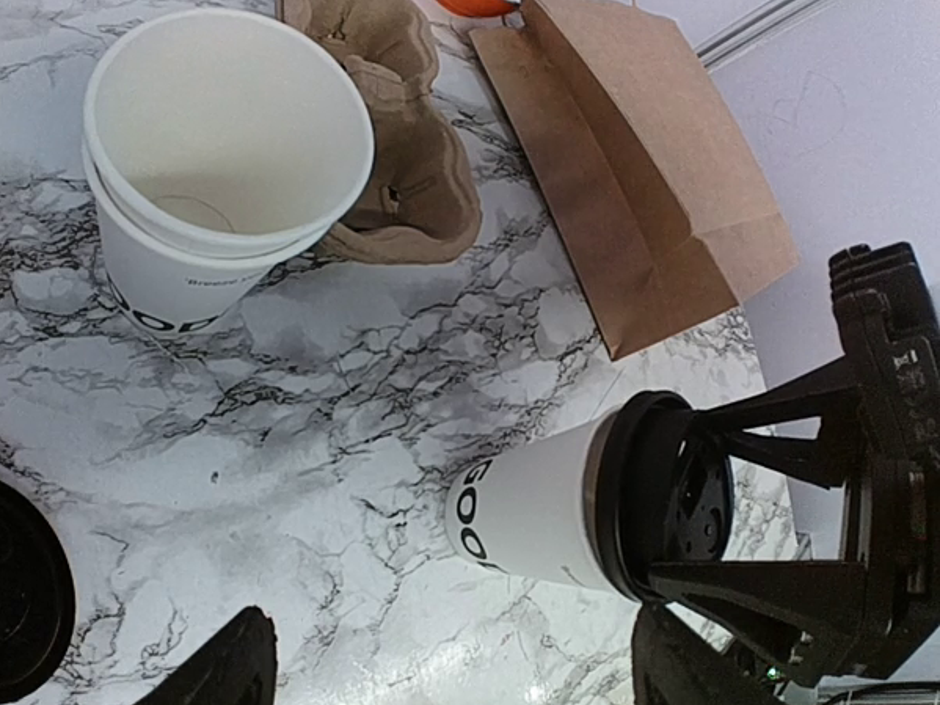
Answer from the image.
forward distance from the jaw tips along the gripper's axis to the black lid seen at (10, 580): 3.5 centimetres
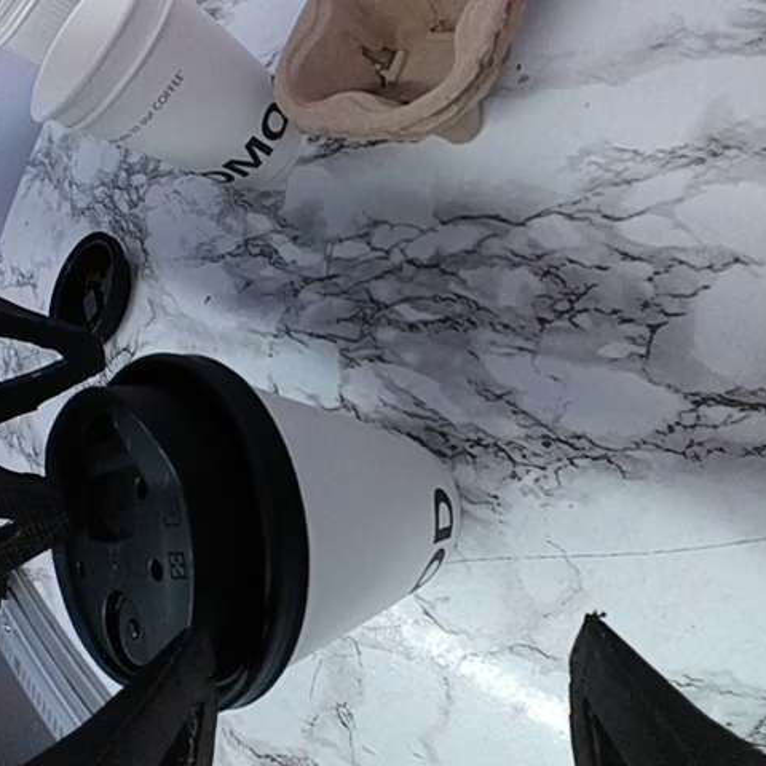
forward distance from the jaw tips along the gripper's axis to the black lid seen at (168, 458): 2.0 centimetres
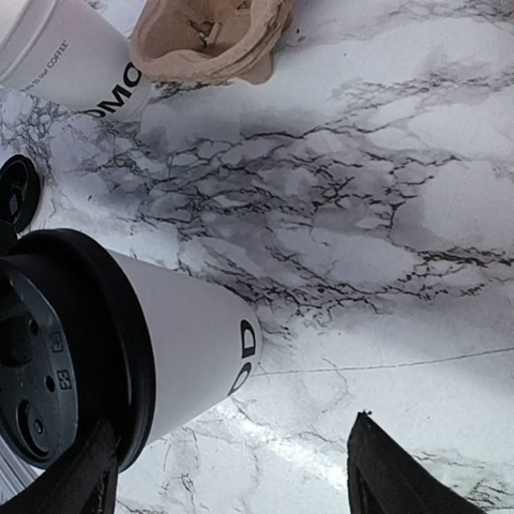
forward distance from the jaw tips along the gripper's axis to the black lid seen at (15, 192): 28.6 centimetres
